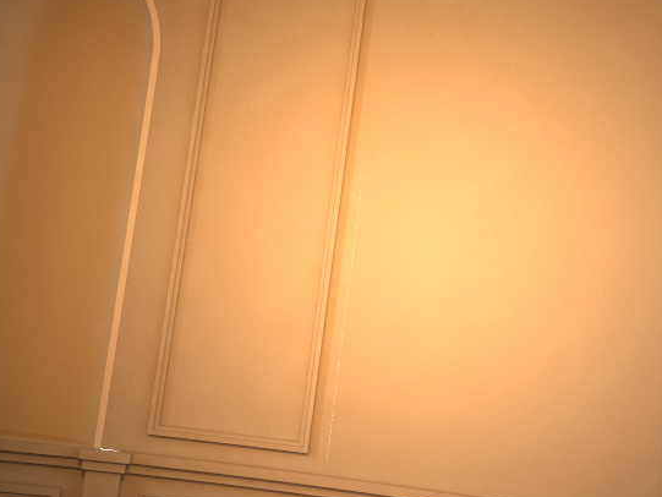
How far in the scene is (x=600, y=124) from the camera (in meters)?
4.51

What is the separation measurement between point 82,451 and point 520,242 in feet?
6.75

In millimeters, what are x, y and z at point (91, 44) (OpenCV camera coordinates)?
(-1154, -984, 5355)

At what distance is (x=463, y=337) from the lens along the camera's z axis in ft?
15.1

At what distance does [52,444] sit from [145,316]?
0.66m

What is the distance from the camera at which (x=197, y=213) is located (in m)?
4.91

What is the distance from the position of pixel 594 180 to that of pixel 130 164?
6.94 ft

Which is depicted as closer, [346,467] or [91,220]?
[346,467]

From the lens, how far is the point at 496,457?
447 centimetres

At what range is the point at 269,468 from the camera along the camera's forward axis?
4.74 m

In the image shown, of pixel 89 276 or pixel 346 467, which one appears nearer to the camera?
pixel 346 467

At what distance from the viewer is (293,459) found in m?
4.73

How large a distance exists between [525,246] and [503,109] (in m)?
0.62

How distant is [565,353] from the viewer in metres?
4.41

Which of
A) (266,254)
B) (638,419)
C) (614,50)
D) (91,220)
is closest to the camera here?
(638,419)

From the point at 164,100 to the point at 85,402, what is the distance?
141cm

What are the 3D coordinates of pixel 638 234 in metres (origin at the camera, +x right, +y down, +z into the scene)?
(1.25, -0.06, 4.34)

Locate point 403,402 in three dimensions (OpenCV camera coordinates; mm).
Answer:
(311, 661, 4654)

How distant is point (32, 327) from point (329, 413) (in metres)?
1.51

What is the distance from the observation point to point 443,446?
15.0 feet

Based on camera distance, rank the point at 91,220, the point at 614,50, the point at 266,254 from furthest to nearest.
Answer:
the point at 91,220, the point at 266,254, the point at 614,50

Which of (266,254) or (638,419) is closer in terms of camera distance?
(638,419)

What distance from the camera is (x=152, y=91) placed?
4.96 metres
